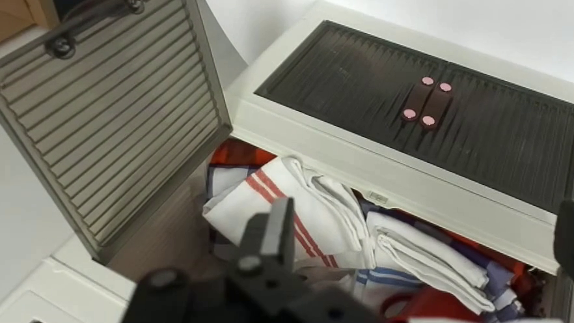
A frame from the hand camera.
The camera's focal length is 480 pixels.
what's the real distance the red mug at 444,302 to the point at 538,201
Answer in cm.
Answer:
14.7
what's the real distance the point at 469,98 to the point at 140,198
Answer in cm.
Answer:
41.6
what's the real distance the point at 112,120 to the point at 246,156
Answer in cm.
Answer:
21.5
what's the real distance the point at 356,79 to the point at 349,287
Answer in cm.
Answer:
27.1
